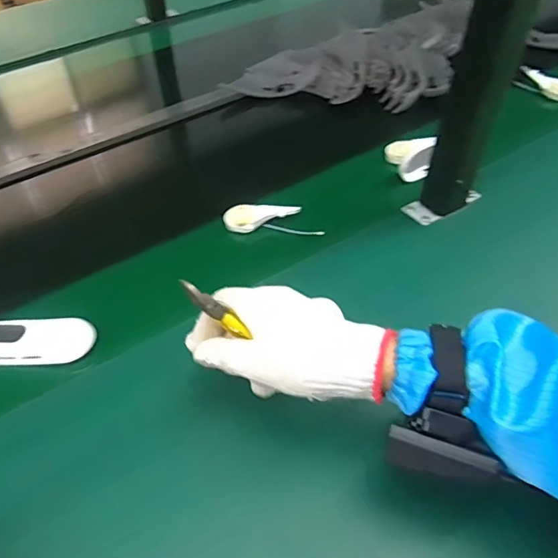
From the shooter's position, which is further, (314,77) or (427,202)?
(314,77)

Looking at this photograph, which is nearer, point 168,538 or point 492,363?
point 492,363

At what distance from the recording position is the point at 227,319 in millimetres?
370

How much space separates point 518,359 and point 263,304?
182 mm

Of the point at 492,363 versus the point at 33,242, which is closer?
the point at 492,363

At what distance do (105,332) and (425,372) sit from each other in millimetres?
545

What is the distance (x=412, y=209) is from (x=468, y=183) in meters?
0.071

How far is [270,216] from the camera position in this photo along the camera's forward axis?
60.5 centimetres

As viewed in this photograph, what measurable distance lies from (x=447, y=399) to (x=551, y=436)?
60mm

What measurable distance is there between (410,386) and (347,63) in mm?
712

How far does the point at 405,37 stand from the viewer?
89.4 cm

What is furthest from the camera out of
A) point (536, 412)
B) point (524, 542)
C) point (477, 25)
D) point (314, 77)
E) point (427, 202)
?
point (314, 77)

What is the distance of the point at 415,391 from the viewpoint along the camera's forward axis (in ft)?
1.052

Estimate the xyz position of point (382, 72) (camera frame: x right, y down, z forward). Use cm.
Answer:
(17.8, -36.6, 82.6)

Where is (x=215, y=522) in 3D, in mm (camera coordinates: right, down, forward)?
(-70, 258, 500)

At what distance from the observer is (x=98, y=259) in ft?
3.301

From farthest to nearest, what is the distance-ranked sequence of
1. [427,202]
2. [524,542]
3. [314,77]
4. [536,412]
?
1. [314,77]
2. [427,202]
3. [524,542]
4. [536,412]

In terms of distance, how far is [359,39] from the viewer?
832mm

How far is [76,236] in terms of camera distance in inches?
37.85

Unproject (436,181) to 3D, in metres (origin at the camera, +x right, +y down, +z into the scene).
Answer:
(0.190, -0.122, 0.588)

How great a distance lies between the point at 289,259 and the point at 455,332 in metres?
0.656

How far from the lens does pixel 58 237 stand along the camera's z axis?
932 millimetres

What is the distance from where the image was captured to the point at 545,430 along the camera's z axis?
30.0 cm
